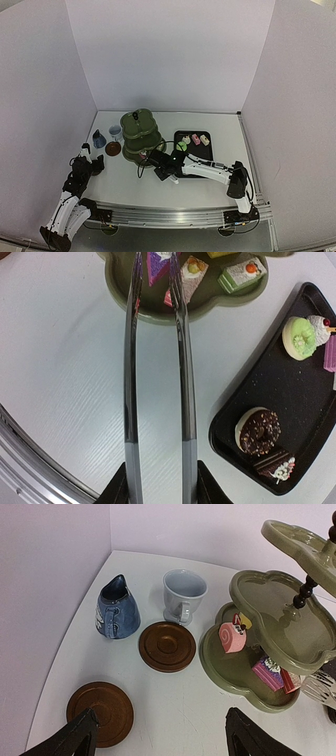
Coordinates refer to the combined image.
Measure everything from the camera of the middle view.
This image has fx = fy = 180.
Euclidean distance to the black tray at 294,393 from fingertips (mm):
267
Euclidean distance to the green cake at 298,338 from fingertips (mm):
248
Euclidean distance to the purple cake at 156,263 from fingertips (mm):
212
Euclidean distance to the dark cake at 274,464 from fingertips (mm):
225
